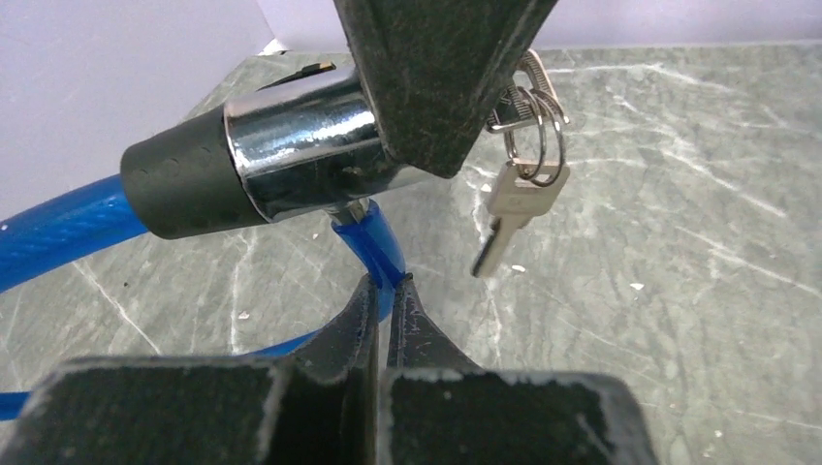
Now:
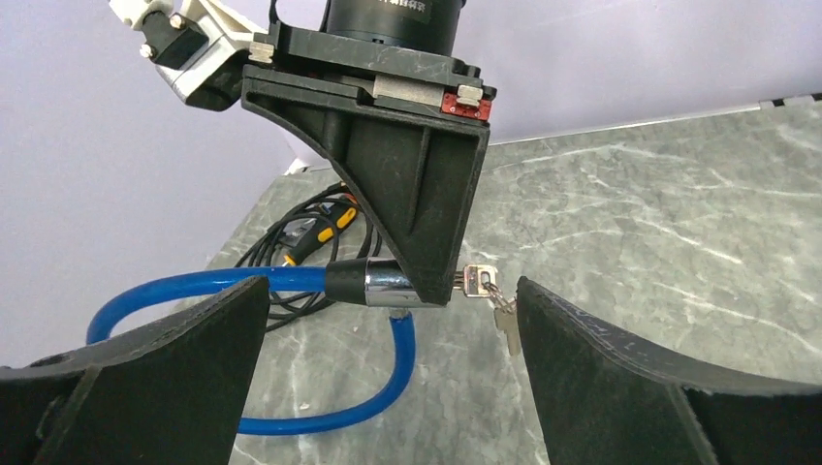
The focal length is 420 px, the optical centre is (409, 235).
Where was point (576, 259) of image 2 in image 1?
[587, 188]
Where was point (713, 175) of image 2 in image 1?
[765, 113]
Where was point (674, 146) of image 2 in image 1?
[722, 75]
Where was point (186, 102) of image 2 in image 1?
moved
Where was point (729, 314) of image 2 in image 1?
[762, 273]
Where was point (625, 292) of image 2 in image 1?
[640, 232]
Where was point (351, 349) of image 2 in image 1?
[307, 257]
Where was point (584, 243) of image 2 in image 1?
[598, 172]
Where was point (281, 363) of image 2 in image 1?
[223, 264]
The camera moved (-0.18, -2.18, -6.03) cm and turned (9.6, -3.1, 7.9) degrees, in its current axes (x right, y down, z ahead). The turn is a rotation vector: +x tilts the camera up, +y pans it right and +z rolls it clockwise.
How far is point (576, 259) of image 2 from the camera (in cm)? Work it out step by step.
In image 1: (587, 188)
Lens distortion: small
Without the rotation = (587, 188) rotated by (-9.6, 3.1, -7.9) degrees = (609, 232)
Shift in x = 609 - 576 = 33 px
Pixels from centre = 609 - 409 = 200 px
Depth = (focal length × move right - pixels from centre × move ahead) / shift = (420 × (-0.18) - 200 × (-6.03)) / 33 = (-75.6 - (-1206)) / 33 = 1130.4 / 33 = 34.3 cm
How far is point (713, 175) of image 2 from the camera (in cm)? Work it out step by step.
In image 1: (765, 113)
Lens distortion: small
Without the rotation = (765, 113) rotated by (-9.6, 3.1, -7.9) degrees = (773, 134)
Shift in x = 773 - 713 = 60 px
Pixels from centre = 773 - 409 = 364 px
Depth = (focal length × move right - pixels from centre × move ahead) / shift = (420 × (-0.18) - 364 × (-6.03)) / 60 = (-75.6 - (-2194.92)) / 60 = 2119.32 / 60 = 35.3 cm
